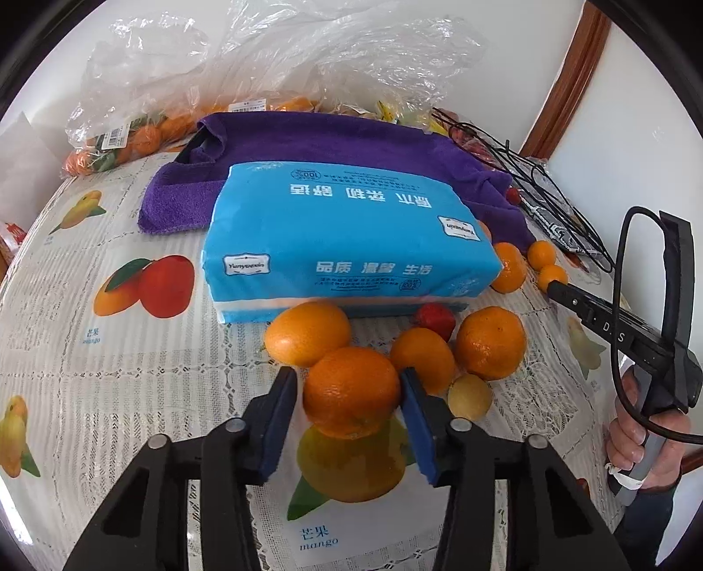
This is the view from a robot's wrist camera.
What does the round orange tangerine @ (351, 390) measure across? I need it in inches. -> Roughly 1.5 inches
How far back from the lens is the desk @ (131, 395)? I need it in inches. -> Roughly 4.1 inches
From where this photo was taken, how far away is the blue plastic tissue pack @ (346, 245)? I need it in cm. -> Roughly 11.2 centimeters
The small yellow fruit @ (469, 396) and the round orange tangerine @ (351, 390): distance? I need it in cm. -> Roughly 6.9 centimeters
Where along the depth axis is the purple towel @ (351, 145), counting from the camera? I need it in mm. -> Roughly 310 millimeters
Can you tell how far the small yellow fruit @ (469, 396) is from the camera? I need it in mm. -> Roughly 124 millimeters
